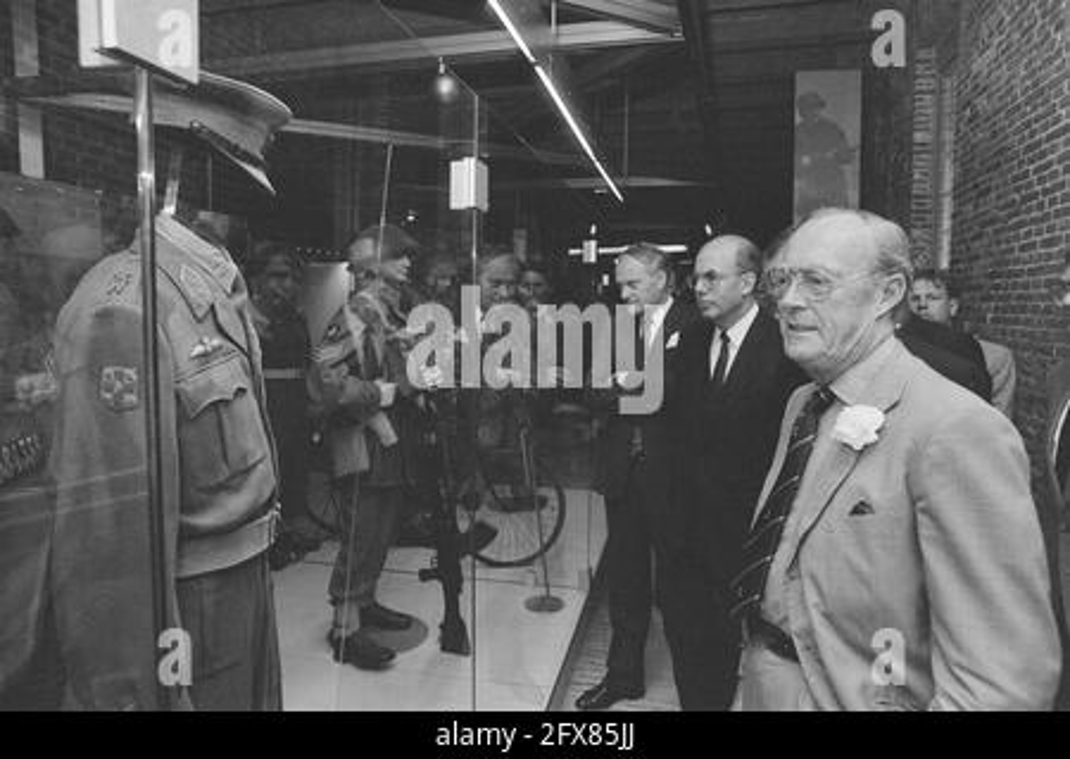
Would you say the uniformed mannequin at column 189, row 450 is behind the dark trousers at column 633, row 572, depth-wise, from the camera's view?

no

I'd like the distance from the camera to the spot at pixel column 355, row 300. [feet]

around 7.5 feet

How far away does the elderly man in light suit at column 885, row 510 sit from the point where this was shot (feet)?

around 5.2 feet

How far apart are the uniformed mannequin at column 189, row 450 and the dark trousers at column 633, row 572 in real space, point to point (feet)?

around 6.6 feet

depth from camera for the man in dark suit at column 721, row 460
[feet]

around 9.6 feet

